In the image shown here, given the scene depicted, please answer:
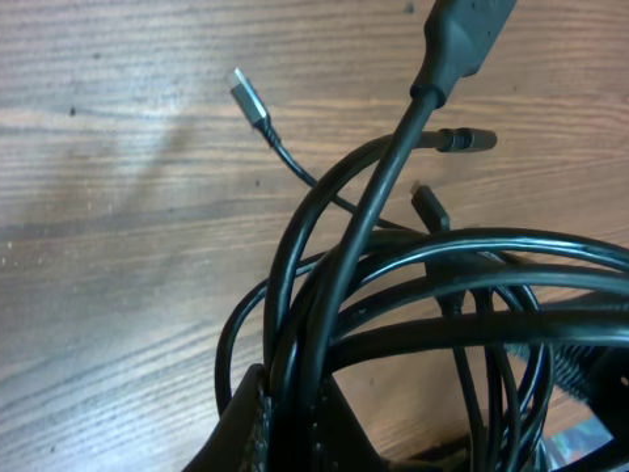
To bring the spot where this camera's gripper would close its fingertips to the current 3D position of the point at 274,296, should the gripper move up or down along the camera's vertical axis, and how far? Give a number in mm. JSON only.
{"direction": "up", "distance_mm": 21}

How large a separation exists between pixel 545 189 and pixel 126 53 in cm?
44.1

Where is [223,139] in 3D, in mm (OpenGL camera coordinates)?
(-68, 72, -315)

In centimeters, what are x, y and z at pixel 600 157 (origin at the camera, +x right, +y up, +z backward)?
(34.2, 9.3, -51.9)

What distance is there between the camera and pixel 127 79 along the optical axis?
0.279 metres

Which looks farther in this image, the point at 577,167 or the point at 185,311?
the point at 577,167

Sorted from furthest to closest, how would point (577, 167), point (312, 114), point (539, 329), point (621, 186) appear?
1. point (621, 186)
2. point (577, 167)
3. point (312, 114)
4. point (539, 329)

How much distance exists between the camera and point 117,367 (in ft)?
1.005

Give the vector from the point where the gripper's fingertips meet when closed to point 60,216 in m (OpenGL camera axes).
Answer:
(-0.163, 0.046, -0.179)

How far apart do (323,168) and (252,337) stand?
0.498 feet

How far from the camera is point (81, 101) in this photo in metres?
0.269

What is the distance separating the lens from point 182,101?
29.7cm

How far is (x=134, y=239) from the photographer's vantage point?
297 mm

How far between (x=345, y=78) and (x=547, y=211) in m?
0.295

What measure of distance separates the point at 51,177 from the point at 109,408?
0.172 m

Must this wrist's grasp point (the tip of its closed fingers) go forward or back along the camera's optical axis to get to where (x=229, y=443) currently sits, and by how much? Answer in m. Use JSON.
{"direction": "back", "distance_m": 0.034}

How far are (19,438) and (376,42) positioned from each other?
0.404 meters

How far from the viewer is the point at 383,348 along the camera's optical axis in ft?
0.273

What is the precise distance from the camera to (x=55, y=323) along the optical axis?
0.283 metres

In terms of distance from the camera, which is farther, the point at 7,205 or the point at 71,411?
the point at 71,411

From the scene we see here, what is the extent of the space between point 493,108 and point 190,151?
302 mm

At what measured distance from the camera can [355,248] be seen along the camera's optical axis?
8.4 cm

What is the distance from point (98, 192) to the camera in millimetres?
282

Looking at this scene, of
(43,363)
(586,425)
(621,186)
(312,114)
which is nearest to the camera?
(43,363)

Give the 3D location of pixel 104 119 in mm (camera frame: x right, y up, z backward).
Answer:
(-140, 77, -277)

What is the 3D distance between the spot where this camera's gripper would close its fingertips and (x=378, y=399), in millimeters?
358
